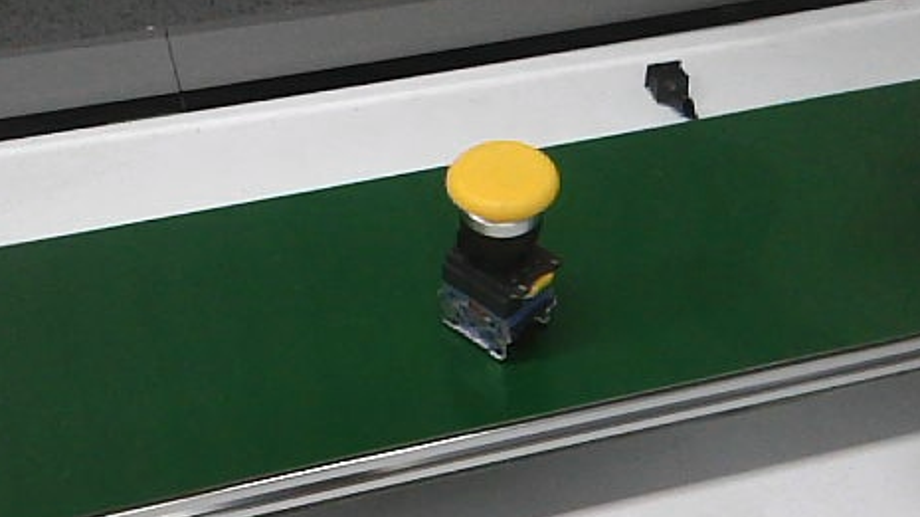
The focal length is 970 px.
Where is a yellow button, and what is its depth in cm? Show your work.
Position in the image: (503, 181)
Edges: (446, 181), (558, 181)
Apparent size = 558 − 446 = 112 px
Physical size ≈ 3.7 cm
Distance from the camera = focal length × physical size / apparent size = 970 × 3.7 / 112 = 32.0 cm
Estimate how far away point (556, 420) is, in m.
0.36
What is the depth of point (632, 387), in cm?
36.2
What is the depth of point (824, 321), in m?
0.38
